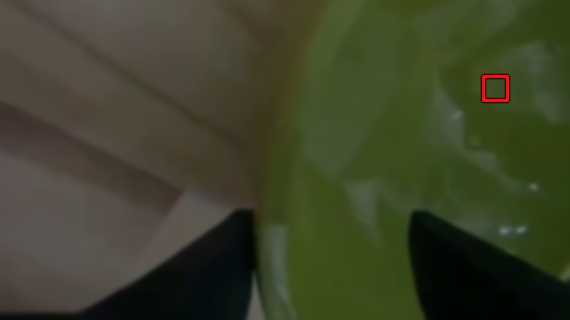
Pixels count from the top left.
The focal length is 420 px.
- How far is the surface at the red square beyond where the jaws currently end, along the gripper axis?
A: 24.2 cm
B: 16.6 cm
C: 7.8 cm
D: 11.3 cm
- C
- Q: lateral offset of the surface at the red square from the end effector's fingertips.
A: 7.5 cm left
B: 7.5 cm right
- B
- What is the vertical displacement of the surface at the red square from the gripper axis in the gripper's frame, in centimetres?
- 2.0 cm up
